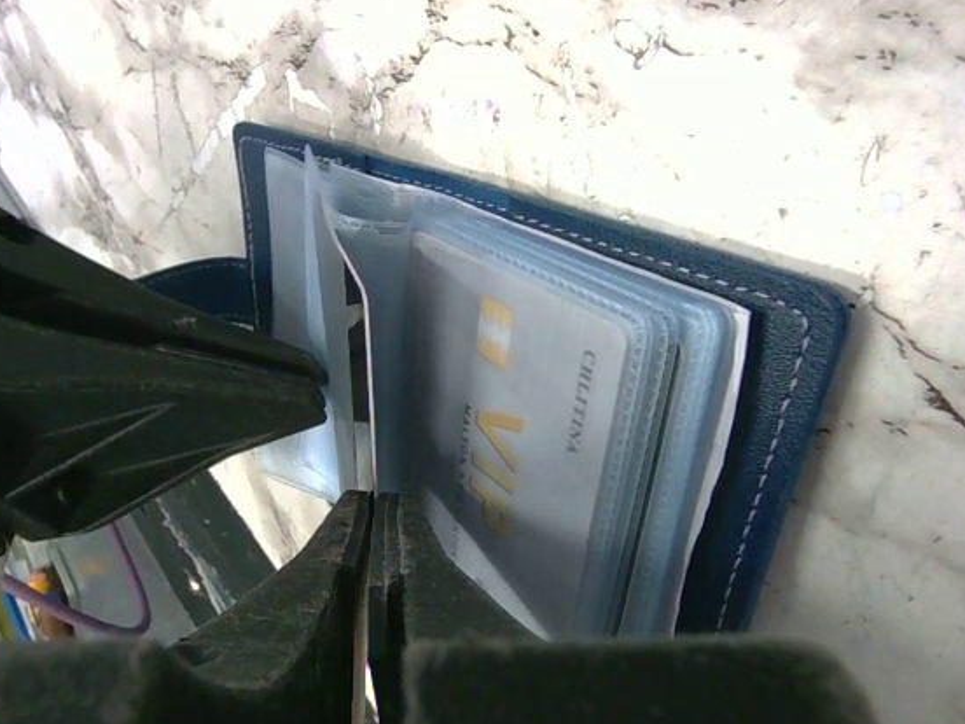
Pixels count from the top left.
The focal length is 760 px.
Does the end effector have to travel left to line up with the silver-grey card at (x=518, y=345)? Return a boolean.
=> False
